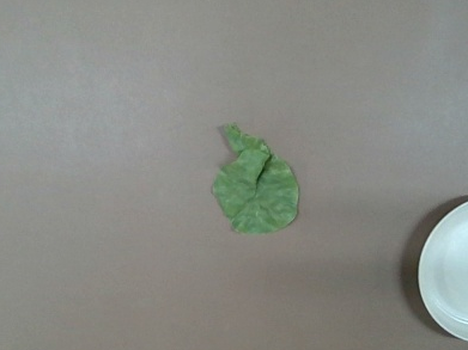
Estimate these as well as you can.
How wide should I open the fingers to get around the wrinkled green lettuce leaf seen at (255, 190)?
Maybe 0.107 m.
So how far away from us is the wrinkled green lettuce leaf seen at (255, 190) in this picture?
Approximately 0.604 m.
